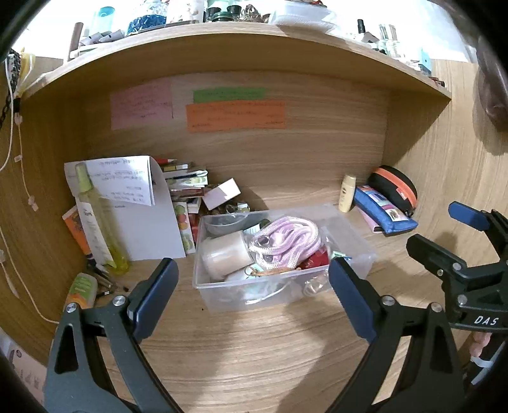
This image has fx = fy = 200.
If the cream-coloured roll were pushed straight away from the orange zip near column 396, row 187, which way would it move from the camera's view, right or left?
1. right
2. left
2. left
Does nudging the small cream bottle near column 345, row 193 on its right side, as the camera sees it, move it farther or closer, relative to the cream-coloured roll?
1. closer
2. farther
1. closer
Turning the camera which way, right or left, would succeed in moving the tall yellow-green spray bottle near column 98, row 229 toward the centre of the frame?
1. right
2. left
2. left
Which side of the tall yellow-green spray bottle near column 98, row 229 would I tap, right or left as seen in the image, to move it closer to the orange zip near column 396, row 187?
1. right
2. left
2. left
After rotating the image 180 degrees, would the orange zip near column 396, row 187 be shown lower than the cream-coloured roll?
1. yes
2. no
1. yes
